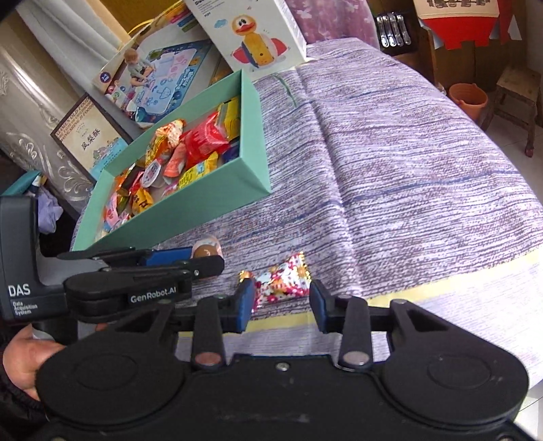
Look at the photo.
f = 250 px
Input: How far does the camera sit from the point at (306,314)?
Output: 0.176 meters
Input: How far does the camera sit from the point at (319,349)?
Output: 0.155 meters
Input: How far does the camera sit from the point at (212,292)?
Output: 0.228 meters
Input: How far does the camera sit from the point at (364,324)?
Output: 0.072 meters
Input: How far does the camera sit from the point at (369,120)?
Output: 0.251 meters
